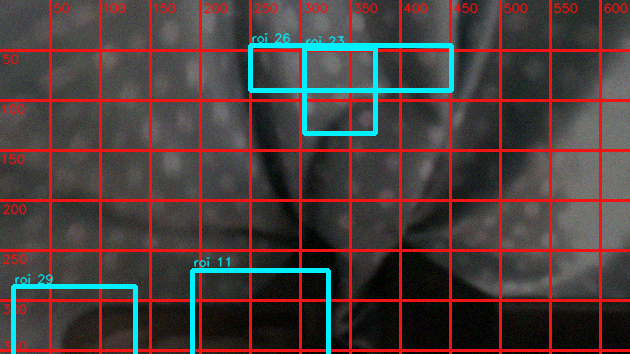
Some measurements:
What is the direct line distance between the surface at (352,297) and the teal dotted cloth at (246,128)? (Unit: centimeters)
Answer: approximately 5.8 centimeters
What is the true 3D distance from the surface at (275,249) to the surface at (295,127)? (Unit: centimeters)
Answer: approximately 3.8 centimeters
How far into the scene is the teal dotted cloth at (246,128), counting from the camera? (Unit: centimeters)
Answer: approximately 9.8 centimeters
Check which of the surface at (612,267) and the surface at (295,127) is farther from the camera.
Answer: the surface at (612,267)
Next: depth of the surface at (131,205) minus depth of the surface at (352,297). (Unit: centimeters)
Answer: approximately 2.1 centimeters
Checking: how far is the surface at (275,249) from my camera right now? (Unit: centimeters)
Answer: approximately 9.9 centimeters
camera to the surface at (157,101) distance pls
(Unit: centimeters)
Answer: approximately 9.6 centimeters
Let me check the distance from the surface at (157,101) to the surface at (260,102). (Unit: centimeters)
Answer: approximately 3.1 centimeters
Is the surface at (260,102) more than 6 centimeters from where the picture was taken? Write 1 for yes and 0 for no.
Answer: 1
